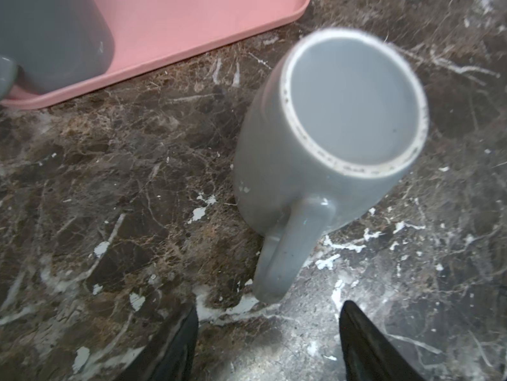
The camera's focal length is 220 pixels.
> To shove the dark grey mug seen at [44, 43] toward the middle of the image, which side of it do you press on, left or right?
left
> After spinning the image a half circle, would the pink tray seen at [162, 31] lie right or left of centre?
right
> If a depth cutoff kept only the closer of the handle seen at [309, 221] and the dark grey mug seen at [44, 43], would the handle seen at [309, 221] be cut out?
no
> If this picture were rotated 90 degrees counterclockwise, which of the dark grey mug seen at [44, 43] or the handle seen at [309, 221] would be further left?
the dark grey mug
> Would pulling the handle seen at [309, 221] toward the dark grey mug seen at [44, 43] mean dragging it to the left in the image?
yes
> With view-space z negative in front of the camera, would the handle seen at [309, 221] or the dark grey mug seen at [44, 43] have a z of smaller magnitude? Answer the dark grey mug seen at [44, 43] or the handle seen at [309, 221].
the handle
